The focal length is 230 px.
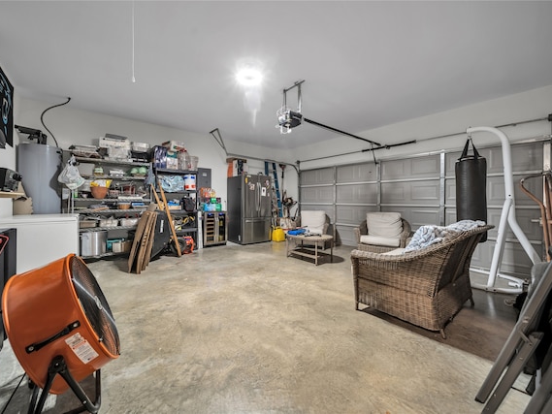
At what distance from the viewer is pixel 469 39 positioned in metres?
2.42

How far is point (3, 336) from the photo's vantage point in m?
1.61

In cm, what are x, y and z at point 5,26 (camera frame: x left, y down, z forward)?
(260, -173, 204)

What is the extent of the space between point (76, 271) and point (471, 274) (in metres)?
4.83

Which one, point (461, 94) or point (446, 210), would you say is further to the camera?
point (446, 210)

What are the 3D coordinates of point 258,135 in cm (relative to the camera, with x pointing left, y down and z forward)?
(47, -182, 574)

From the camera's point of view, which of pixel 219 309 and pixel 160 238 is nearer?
pixel 219 309

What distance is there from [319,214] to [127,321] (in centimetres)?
410

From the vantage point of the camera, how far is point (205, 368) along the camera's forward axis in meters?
1.47

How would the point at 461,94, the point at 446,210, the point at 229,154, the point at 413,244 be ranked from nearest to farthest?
1. the point at 413,244
2. the point at 461,94
3. the point at 446,210
4. the point at 229,154

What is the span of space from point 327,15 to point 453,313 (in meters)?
2.89

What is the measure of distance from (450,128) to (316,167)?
302cm

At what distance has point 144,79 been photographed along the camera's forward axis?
303 cm

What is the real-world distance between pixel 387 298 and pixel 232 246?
13.3 feet

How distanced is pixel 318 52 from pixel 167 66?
1.82m

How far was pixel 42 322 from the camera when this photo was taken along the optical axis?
821 millimetres

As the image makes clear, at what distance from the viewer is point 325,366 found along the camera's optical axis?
1519mm

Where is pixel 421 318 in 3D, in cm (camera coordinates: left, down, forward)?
(-118, 91, 192)

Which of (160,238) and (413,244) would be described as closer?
(413,244)

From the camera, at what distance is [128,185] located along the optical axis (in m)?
4.35

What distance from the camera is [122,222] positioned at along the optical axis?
4.04 metres

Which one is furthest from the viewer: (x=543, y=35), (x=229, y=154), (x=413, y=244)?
(x=229, y=154)

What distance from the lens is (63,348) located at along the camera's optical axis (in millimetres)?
852
